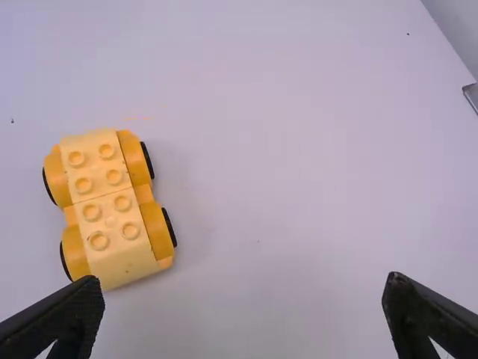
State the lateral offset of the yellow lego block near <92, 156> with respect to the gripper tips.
Should be 8.4 cm to the left.
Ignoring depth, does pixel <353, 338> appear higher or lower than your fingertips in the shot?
In the shot, pixel <353, 338> appears lower than the fingertips.
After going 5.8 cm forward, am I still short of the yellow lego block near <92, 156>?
Yep.
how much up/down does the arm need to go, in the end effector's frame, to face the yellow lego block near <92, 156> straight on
A correction of 1.5 cm up.
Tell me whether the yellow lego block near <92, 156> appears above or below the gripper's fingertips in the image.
In the image, the yellow lego block near <92, 156> is above the gripper's fingertips.
